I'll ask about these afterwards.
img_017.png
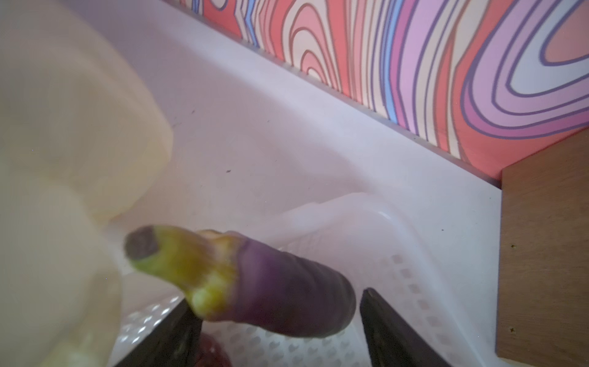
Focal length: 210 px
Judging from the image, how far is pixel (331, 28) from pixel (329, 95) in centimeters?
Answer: About 9.1 cm
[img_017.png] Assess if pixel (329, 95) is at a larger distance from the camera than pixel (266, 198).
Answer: Yes
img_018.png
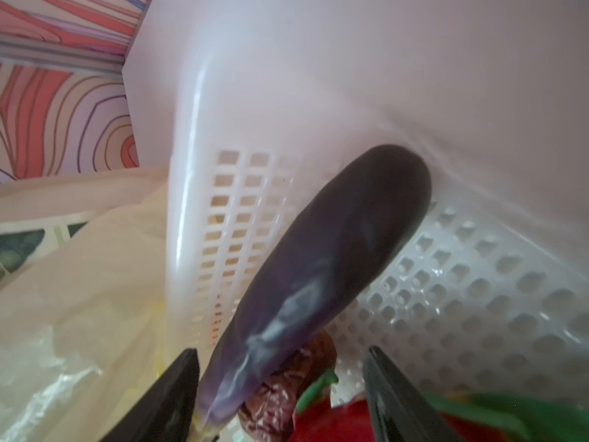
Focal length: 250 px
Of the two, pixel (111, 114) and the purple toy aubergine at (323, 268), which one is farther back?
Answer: Pixel (111, 114)
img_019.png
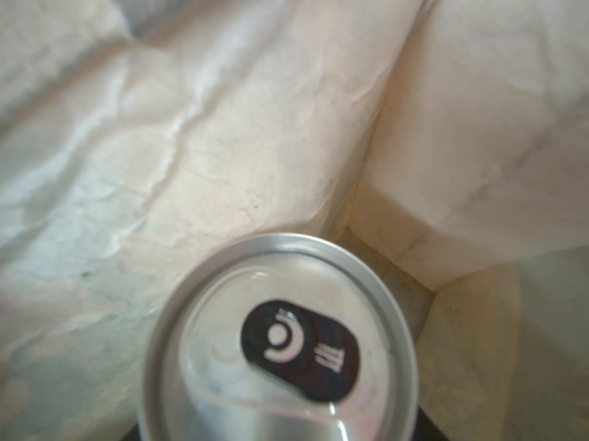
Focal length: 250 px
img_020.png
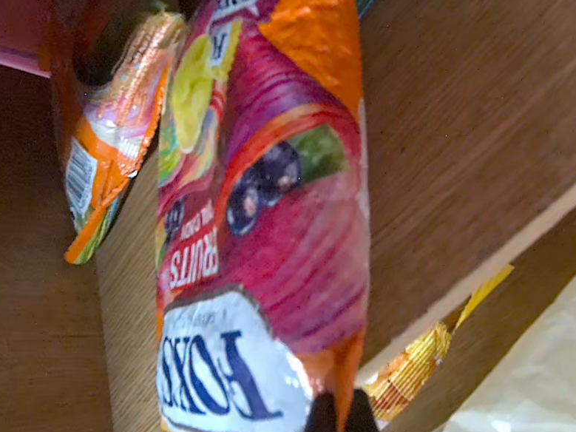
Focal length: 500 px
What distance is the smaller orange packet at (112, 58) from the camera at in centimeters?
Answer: About 21.2 cm
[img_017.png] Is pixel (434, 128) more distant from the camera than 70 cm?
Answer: No
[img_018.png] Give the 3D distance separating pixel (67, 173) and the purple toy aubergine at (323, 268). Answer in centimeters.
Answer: About 66.0 cm
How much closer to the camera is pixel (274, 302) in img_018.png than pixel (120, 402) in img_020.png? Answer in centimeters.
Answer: 12.4 cm
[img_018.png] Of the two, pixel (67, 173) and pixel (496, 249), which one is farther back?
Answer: Pixel (67, 173)
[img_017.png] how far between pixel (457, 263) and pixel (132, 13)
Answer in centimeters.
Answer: About 63.3 cm
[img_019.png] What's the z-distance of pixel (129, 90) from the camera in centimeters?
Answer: About 4.8 cm
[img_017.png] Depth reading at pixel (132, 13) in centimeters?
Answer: About 37.2 cm
